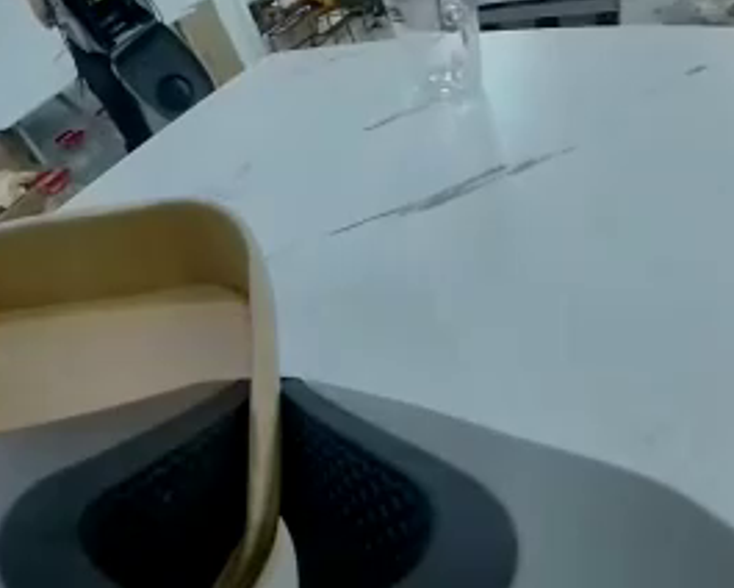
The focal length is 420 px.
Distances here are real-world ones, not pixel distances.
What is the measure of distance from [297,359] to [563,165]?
19.4 cm

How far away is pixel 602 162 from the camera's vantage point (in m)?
0.240

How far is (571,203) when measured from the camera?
228mm

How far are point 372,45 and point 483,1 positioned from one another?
3.839 ft

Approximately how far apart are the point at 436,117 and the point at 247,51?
134.59 inches

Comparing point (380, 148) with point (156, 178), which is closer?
point (380, 148)

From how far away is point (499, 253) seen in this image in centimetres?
22.0

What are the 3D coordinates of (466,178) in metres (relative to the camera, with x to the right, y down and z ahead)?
(0.065, -0.071, 0.264)

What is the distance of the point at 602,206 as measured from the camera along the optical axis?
0.220m

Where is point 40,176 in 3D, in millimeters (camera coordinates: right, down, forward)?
(-1272, -407, 1282)

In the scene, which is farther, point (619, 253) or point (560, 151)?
point (560, 151)

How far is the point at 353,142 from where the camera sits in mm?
330

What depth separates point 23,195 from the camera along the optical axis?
4.015 ft

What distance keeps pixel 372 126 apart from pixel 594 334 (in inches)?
9.53

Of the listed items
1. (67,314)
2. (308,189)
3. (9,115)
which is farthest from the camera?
(9,115)

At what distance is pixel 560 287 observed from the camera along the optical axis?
19.7cm

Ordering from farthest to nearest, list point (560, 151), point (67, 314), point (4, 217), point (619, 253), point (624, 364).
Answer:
point (4, 217), point (560, 151), point (619, 253), point (624, 364), point (67, 314)

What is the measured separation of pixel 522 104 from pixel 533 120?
28 mm

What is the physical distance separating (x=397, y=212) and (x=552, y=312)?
0.365ft

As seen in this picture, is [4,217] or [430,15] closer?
[430,15]

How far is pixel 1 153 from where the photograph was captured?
138.2 centimetres

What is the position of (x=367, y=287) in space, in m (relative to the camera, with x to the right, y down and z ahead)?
(0.000, -0.003, 0.227)

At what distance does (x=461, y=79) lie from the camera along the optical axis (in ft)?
1.082
